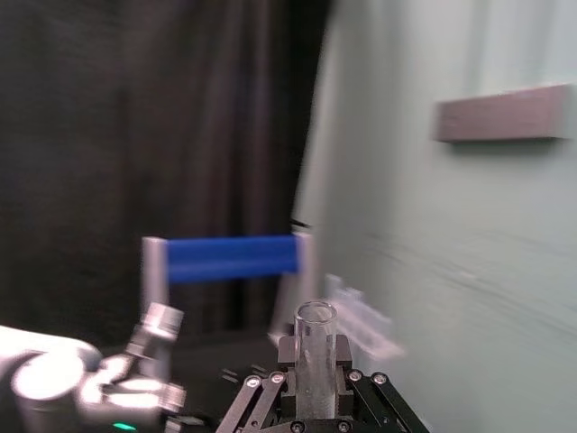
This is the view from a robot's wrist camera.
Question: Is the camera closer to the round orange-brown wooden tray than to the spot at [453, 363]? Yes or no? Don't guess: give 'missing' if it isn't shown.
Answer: missing

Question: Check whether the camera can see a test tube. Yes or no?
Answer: Yes

